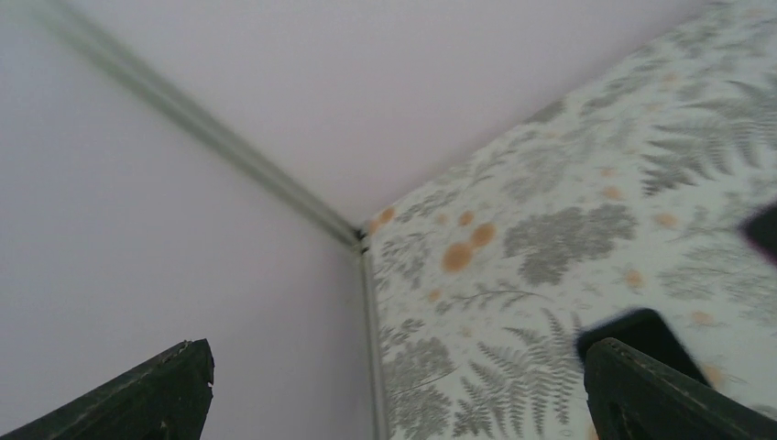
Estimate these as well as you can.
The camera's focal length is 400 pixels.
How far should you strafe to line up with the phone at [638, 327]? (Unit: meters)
right: 0.195 meters
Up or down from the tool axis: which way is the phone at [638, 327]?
down
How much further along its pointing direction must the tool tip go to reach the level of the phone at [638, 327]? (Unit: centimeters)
18.1 centimeters
